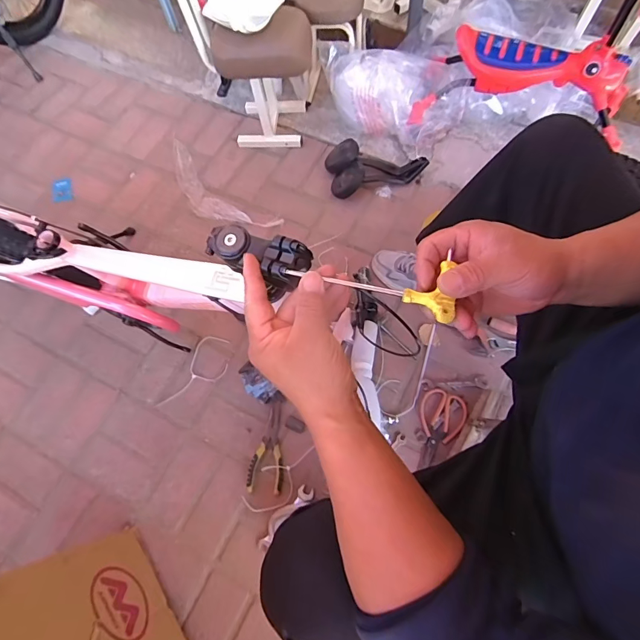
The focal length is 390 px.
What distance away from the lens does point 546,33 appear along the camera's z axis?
1059 millimetres

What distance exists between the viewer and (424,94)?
3.364ft

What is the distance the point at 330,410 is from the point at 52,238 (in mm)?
570

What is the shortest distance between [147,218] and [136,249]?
0.103 m

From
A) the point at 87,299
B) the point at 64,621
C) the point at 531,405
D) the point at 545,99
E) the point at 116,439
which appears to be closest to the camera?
the point at 531,405

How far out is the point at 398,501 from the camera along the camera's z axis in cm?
31.2

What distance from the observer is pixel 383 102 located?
3.424 feet

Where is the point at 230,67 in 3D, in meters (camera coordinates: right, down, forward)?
(-0.218, -0.619, 0.945)

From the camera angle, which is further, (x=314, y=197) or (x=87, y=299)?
(x=314, y=197)

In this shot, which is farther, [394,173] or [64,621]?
[394,173]

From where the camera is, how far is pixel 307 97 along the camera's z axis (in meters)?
1.210

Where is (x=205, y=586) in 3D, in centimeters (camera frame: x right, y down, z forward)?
(-22.4, 52.2, 75.6)

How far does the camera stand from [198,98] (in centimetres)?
127.6

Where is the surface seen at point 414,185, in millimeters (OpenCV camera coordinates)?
(270, -386, 1103)

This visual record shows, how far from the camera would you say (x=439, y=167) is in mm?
1119

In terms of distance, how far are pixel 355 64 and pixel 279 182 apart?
0.361m

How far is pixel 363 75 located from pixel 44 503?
4.139 feet

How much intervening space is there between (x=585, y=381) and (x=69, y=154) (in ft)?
4.799

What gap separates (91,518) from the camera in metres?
0.803

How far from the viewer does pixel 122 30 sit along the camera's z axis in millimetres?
1472

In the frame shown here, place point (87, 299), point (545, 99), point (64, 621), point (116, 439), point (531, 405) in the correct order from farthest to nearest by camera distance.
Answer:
point (545, 99) > point (116, 439) > point (87, 299) > point (64, 621) > point (531, 405)

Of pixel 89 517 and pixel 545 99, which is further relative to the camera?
pixel 545 99

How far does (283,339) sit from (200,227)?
2.778 ft
